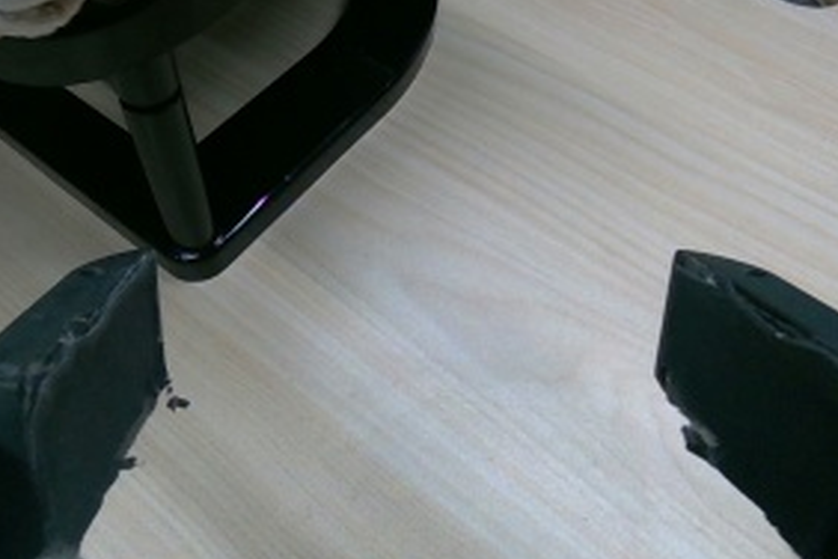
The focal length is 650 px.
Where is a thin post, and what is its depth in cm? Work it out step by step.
Location: (170, 170)
Edges: (141, 161), (195, 147)
Apparent size = √((195 − 141)² + (161 − 147)²) = 56 px
Physical size ≈ 1.5 cm
Distance from the camera = focal length × physical size / apparent size = 650 × 1.5 / 56 = 17.4 cm
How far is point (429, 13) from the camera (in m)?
0.28
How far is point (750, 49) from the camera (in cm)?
29.7
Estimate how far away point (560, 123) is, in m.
0.27
